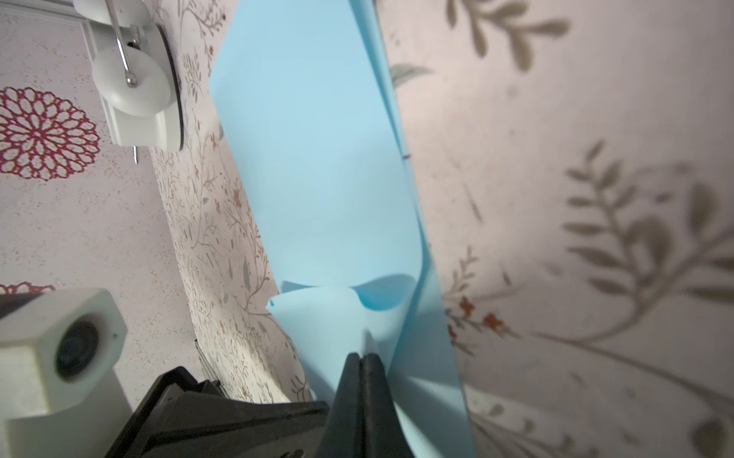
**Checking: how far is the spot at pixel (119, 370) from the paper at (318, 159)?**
30.8 in.

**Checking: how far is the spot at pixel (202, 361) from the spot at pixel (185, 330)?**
3.8 in.

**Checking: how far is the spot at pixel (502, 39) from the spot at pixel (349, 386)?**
3.4 in.

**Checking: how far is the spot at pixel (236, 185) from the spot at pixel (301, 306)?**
3.7 in.

